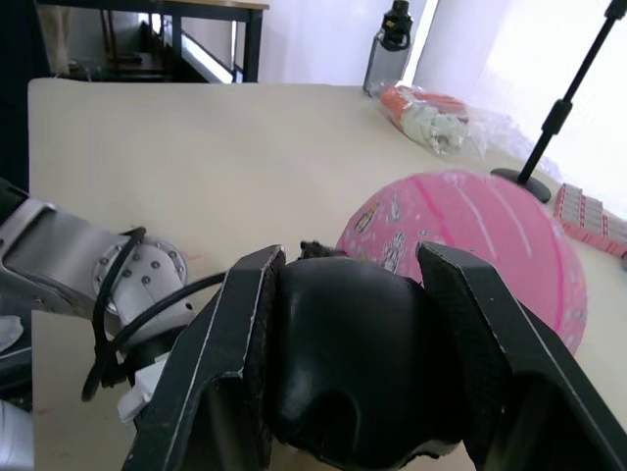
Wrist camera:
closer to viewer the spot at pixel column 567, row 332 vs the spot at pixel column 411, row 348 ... spot at pixel column 411, row 348
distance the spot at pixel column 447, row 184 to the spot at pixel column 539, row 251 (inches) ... 3
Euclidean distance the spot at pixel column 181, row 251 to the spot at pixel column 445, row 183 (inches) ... 11
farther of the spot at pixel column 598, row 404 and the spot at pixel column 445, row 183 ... spot at pixel column 445, row 183
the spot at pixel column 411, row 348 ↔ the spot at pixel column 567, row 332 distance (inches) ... 9
